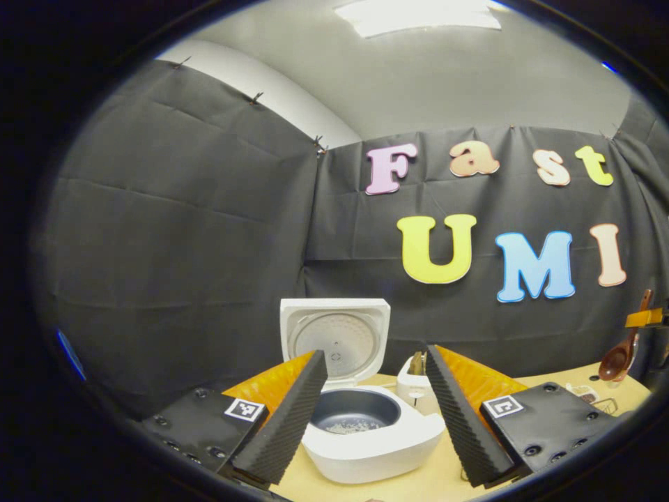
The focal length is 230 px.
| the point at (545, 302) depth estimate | 54.8 cm |
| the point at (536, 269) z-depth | 59.7 cm |
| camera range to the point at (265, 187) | 108.4 cm |
